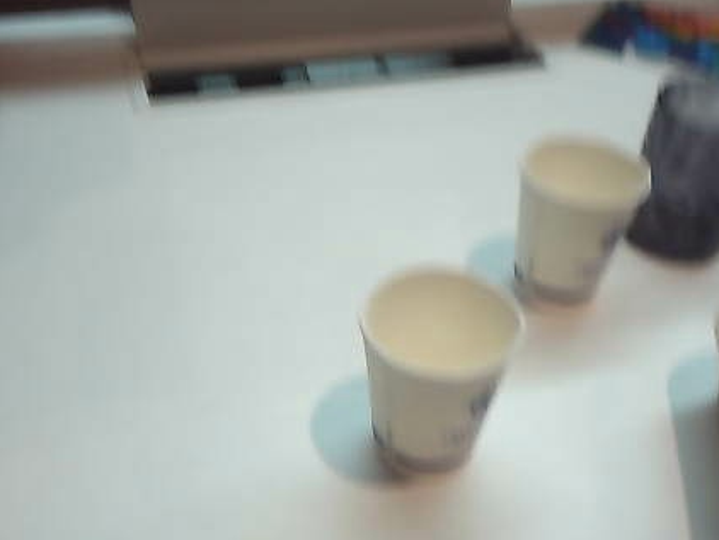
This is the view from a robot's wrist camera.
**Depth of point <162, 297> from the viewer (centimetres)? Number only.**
47.9

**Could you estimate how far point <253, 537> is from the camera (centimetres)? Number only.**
35.6

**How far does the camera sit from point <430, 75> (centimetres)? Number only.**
72.4

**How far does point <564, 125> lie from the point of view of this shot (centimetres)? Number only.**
66.7

